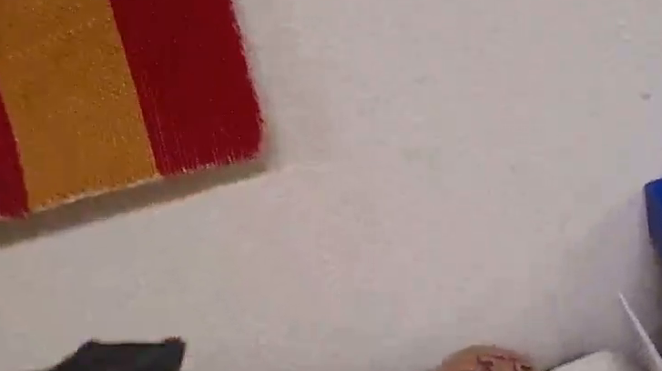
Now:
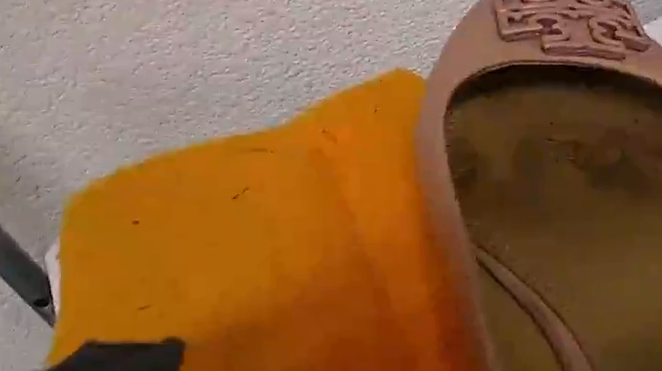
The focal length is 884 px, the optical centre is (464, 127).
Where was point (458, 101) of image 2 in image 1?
out of view
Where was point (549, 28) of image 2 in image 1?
out of view
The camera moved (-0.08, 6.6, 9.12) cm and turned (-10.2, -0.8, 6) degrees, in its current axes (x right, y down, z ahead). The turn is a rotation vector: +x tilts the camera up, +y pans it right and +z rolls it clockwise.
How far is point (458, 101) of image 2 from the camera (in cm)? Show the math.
Same point in image 1: out of view, so can't triangulate
Depth by eye ≈ 21.5 cm
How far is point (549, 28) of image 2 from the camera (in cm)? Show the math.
Same point in image 1: out of view, so can't triangulate
Depth by eye ≈ 22.5 cm
